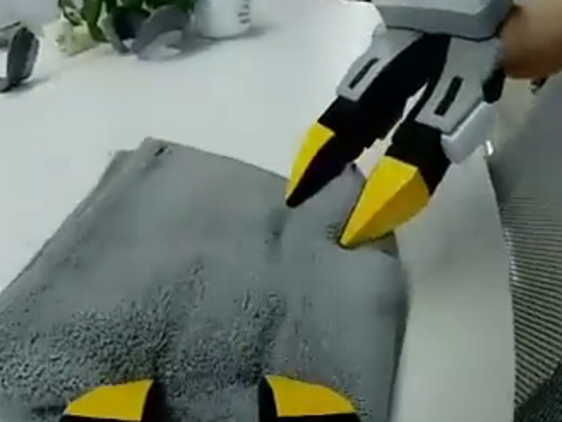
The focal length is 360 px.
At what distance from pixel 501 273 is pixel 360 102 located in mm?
135

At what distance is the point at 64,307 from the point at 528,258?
27.1 cm

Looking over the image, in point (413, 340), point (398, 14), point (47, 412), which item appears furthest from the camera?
point (398, 14)

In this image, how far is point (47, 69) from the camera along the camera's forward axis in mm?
539

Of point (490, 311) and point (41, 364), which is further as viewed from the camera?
point (490, 311)

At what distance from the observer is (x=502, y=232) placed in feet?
0.740

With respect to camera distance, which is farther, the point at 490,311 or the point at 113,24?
the point at 113,24

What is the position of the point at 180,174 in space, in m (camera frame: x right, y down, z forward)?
(-0.058, -0.022, 0.204)

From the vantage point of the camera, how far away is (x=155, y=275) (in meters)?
0.137

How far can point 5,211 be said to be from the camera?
214mm

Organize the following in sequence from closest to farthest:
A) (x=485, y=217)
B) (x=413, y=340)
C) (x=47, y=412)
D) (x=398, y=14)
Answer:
(x=47, y=412)
(x=413, y=340)
(x=398, y=14)
(x=485, y=217)

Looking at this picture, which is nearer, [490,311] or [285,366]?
[285,366]

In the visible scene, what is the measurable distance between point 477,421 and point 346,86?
19.2cm

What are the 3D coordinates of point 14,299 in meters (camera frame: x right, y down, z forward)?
(-0.102, 0.035, 0.110)

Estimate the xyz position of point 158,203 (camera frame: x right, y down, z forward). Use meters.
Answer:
(-0.063, -0.004, 0.181)

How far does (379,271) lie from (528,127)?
0.792ft

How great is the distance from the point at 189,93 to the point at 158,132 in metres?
0.103

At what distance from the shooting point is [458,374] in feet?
0.471

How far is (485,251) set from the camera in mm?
210

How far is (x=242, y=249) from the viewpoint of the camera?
157 mm

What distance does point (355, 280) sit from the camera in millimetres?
162

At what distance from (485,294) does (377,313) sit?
8.1cm

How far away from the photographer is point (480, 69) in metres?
0.148
